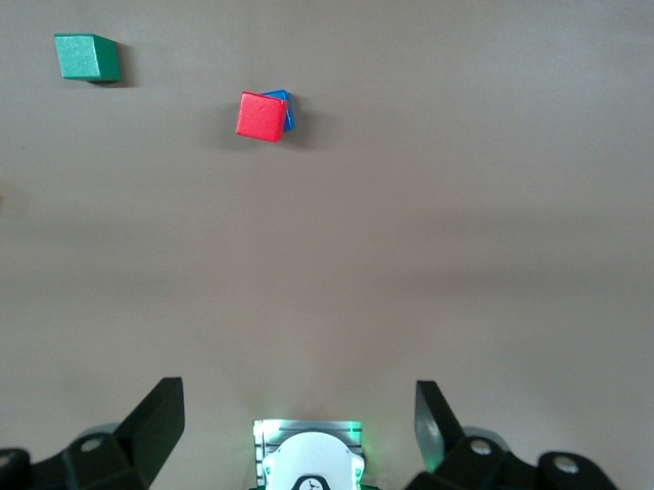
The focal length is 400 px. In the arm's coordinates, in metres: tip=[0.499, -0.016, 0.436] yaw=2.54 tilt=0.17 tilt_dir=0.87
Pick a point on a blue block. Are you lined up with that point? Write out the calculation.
Blue block: at (280, 94)
Where the gripper would land: (323, 202)
Offset right in the picture ≈ -0.052 m
Offset up in the picture ≈ 0.146 m
Picture right, in the arm's axes = (cos(yaw), sin(yaw)) = (cos(2.54), sin(2.54)) = (-0.824, 0.566)
Picture up, in the arm's axes = (-sin(yaw), cos(yaw)) = (-0.566, -0.824)
Move = offset right * picture right + offset up * picture up = -0.052 * (-0.824, 0.566) + 0.146 * (-0.566, -0.824) = (-0.040, -0.150) m
Goal = tip + move = (0.499, -0.016) + (-0.040, -0.150) = (0.459, -0.166) m
Distance to move = sqrt((-0.040)^2 + (-0.150)^2) = 0.155 m
Lined up (within 0.02 m)? 0.155 >= 0.02, so no
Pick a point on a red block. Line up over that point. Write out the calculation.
Red block: at (262, 114)
Where the gripper would land: (323, 202)
Offset right in the picture ≈ -0.068 m
Offset up in the picture ≈ 0.121 m
Picture right, in the arm's axes = (cos(yaw), sin(yaw)) = (cos(2.54), sin(2.54)) = (-0.824, 0.566)
Picture up, in the arm's axes = (-sin(yaw), cos(yaw)) = (-0.566, -0.824)
Move = offset right * picture right + offset up * picture up = -0.068 * (-0.824, 0.566) + 0.121 * (-0.566, -0.824) = (-0.012, -0.138) m
Goal = tip + move = (0.499, -0.016) + (-0.012, -0.138) = (0.487, -0.154) m
Distance to move = sqrt((-0.012)^2 + (-0.138)^2) = 0.139 m
Already lined up (within 0.02 m)? 0.139 >= 0.02, so no
